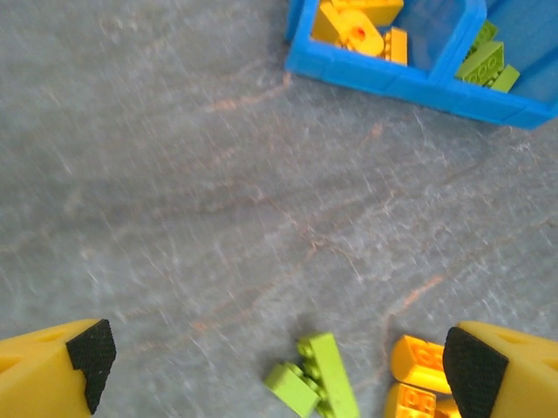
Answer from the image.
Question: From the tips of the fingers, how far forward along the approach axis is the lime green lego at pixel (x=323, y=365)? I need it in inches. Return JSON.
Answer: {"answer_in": 4.4}

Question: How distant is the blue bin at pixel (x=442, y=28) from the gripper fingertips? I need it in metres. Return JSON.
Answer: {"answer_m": 0.356}

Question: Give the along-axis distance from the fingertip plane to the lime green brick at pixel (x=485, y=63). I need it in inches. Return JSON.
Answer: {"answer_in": 14.4}

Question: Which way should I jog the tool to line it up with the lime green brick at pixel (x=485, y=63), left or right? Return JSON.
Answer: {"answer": "right"}

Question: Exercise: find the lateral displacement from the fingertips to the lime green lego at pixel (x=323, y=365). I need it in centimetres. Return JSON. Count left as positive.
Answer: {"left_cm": -3.3}

